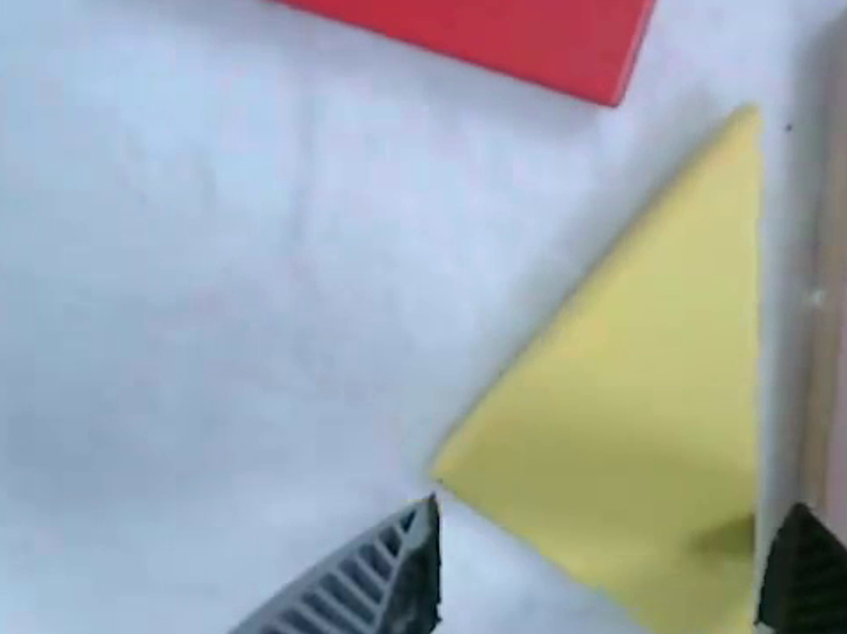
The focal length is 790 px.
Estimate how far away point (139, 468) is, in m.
0.133
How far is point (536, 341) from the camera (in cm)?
12.4
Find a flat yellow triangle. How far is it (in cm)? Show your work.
Location: (645, 438)
Opposite edges: (481, 397), (759, 400)
Size in pixels = √((759 - 481)² + (400 - 397)²) = 278 px
Physical size ≈ 4.4 cm
Depth = focal length × physical size / size in pixels = 790 × 4.4 / 278 = 12.5 cm
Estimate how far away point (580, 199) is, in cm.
11.7
